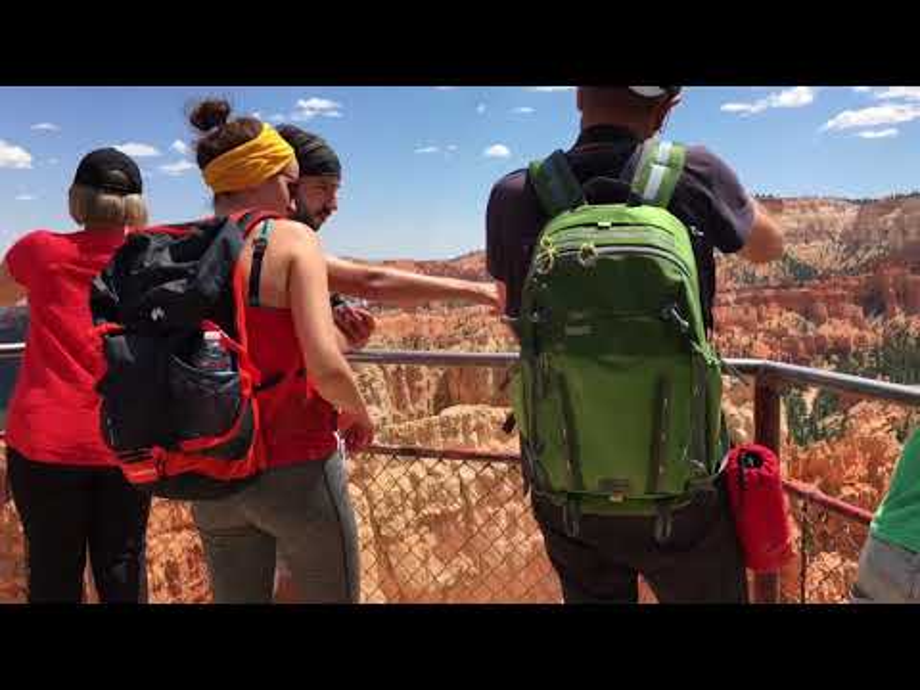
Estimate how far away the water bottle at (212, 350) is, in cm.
174.0
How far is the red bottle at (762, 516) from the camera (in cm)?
161.6
